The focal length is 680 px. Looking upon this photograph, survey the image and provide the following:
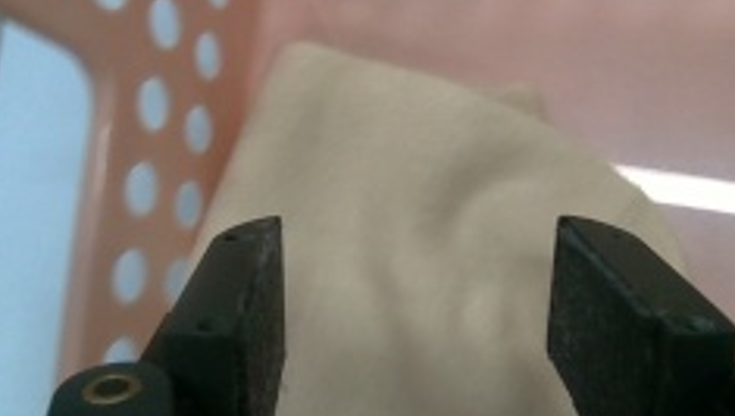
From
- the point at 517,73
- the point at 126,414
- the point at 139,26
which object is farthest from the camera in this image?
the point at 517,73

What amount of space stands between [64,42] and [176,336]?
5.3cm

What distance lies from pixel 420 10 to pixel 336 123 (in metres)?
0.035

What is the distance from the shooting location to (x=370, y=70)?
13.5cm

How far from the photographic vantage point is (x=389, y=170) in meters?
0.130

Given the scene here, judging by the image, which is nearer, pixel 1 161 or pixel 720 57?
pixel 720 57

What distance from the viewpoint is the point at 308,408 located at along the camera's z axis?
125 mm

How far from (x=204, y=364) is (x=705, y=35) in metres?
0.116

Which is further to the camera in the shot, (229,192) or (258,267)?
(229,192)

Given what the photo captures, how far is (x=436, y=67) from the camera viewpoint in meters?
0.145

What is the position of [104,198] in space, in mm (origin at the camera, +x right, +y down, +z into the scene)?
(-42, -1, 109)

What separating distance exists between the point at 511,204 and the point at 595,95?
0.030 metres

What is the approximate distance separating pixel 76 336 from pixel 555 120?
0.097 m

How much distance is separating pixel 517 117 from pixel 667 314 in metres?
0.069

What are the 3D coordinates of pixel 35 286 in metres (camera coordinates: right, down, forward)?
(-0.079, 0.019, 0.162)

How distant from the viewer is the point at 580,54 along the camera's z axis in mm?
139

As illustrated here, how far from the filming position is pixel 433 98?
13.2cm

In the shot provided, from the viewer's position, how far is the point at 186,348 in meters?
0.071

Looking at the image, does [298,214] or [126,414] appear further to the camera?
[298,214]

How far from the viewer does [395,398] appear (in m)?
0.122

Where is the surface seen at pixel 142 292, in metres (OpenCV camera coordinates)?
(-0.039, 0.015, 0.117)

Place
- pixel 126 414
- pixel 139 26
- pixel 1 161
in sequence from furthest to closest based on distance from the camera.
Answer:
pixel 1 161, pixel 139 26, pixel 126 414

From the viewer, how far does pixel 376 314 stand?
0.411 ft
